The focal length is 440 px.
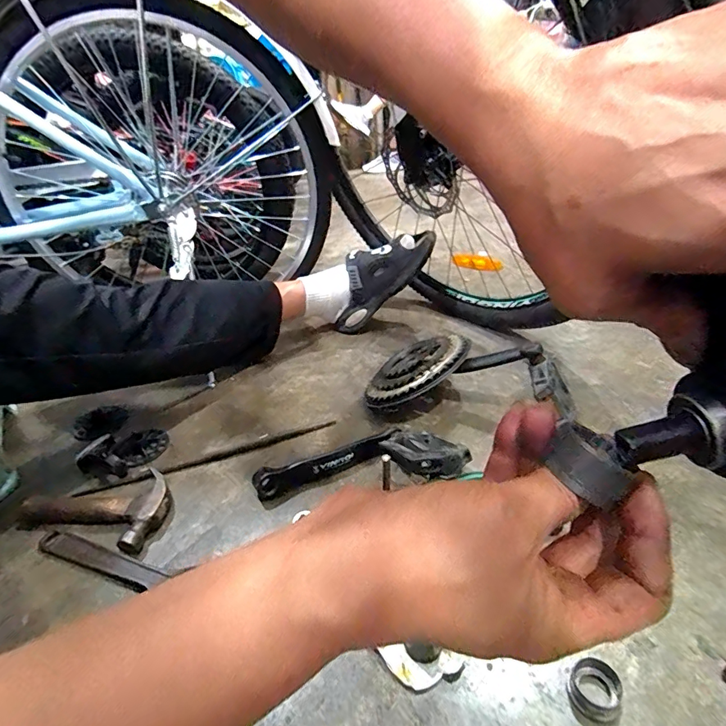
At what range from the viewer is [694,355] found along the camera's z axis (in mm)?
176

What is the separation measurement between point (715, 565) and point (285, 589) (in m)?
0.447

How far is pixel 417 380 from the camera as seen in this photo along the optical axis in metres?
0.586

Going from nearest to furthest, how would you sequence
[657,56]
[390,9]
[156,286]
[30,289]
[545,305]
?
[657,56] < [390,9] < [30,289] < [156,286] < [545,305]

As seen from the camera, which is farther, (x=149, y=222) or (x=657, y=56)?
(x=149, y=222)

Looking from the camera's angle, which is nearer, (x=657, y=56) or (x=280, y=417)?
(x=657, y=56)

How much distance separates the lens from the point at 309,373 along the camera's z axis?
29.92 inches

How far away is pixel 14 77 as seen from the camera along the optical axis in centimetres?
64.1

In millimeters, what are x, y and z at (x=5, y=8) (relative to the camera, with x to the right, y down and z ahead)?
(-490, -486, 596)

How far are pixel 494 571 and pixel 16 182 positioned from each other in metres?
0.925

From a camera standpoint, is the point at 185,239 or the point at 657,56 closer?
the point at 657,56

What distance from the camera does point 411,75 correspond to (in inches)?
6.63

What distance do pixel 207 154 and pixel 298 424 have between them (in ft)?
1.807

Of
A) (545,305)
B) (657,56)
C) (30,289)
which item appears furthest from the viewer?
(545,305)

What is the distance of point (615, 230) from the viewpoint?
144 mm

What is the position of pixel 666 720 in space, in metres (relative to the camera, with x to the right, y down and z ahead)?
(0.218, 0.257, 0.313)

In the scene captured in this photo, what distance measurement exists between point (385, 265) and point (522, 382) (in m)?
0.305

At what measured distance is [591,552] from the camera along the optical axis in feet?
0.636

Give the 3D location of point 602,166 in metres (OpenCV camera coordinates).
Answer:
(0.077, -0.063, 0.140)

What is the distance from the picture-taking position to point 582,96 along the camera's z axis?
0.471 feet

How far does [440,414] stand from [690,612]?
339 millimetres

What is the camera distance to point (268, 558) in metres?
0.160

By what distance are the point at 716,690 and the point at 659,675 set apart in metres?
0.036
